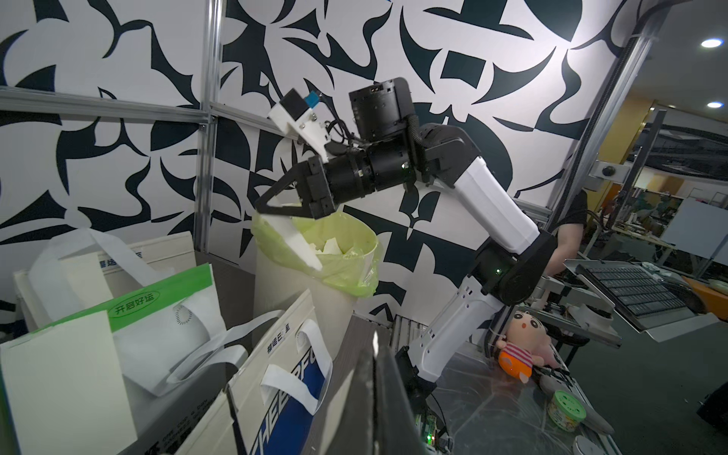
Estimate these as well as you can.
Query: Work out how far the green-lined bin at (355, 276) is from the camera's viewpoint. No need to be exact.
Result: About 20 inches.
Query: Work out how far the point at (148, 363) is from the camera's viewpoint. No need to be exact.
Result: About 12 inches.
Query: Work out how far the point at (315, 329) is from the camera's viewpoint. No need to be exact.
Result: About 16 inches.
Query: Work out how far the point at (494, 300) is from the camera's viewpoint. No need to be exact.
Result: About 17 inches.
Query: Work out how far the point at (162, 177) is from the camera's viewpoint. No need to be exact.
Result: About 28 inches.
